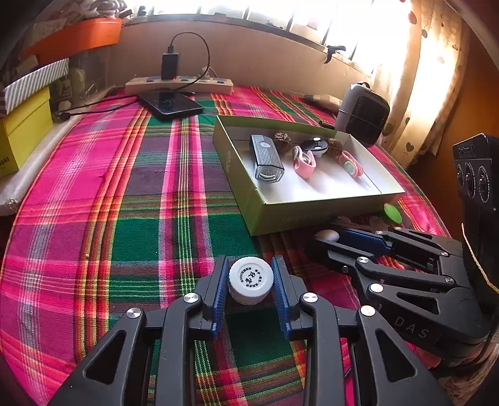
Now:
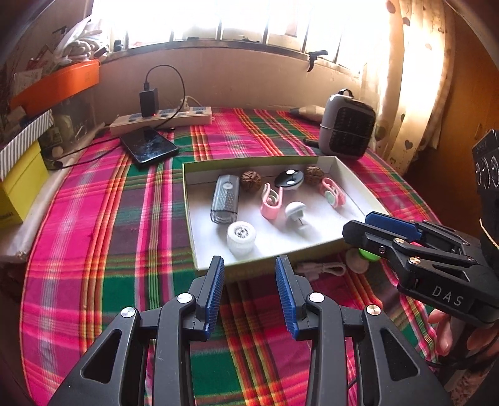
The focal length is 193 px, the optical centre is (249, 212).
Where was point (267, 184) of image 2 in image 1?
[297, 147]
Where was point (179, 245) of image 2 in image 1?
[214, 189]
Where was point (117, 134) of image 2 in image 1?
[132, 93]
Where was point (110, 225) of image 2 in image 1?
[129, 167]
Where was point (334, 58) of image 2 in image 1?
[351, 55]
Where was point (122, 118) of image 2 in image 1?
[138, 79]
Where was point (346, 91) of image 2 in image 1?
[364, 84]
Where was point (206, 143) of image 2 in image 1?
[230, 108]
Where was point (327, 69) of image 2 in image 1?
[342, 64]
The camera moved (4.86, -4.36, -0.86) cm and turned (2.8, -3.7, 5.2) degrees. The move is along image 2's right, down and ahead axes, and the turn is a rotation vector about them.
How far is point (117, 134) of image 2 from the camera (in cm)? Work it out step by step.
Same point in image 1: (132, 93)
Lens distortion: too large to triangulate
Depth by eye ≈ 35.0 cm
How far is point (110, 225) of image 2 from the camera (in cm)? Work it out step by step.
Same point in image 1: (129, 167)
Lens distortion: too large to triangulate
Depth by eye ≈ 18.7 cm
